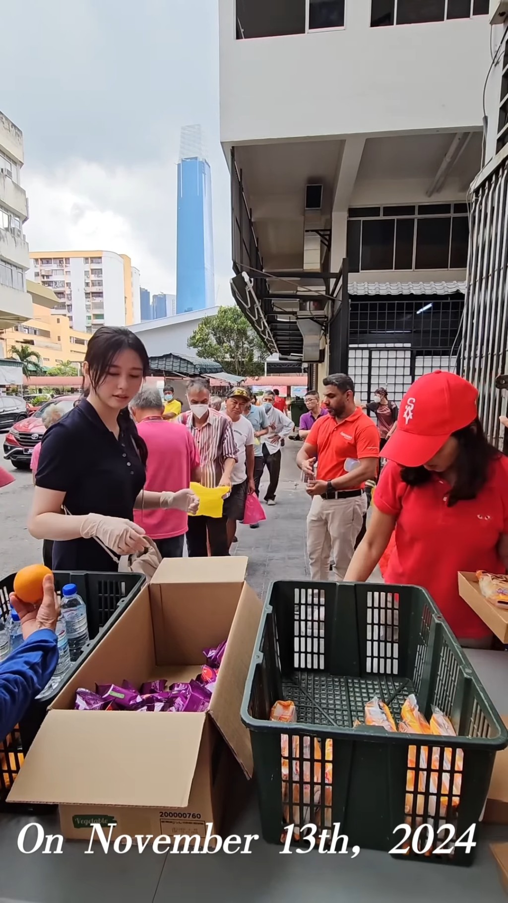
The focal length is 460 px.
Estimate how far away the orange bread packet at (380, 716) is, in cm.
107.1
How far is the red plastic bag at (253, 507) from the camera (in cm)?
474.6
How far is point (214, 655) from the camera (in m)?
1.441
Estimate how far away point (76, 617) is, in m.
1.367
